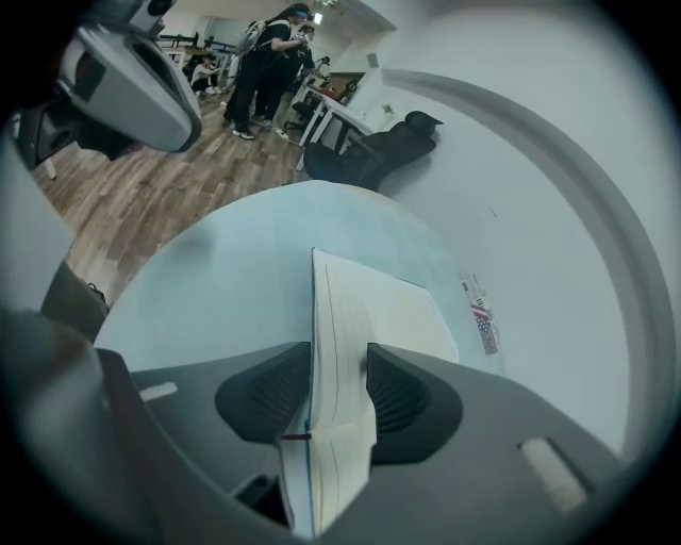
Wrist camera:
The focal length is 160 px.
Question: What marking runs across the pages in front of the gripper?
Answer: Thin ruled lines

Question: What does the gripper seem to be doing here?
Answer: Gripping or handling an open notebook

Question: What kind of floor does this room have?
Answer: Brown wood-look planks

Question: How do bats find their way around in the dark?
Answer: Most bats use echolocation, making calls and listening for the echoes.

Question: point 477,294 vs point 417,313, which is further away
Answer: point 477,294

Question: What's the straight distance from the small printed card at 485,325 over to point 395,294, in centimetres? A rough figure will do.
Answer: 40

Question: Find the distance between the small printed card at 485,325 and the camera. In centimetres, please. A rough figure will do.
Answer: 35

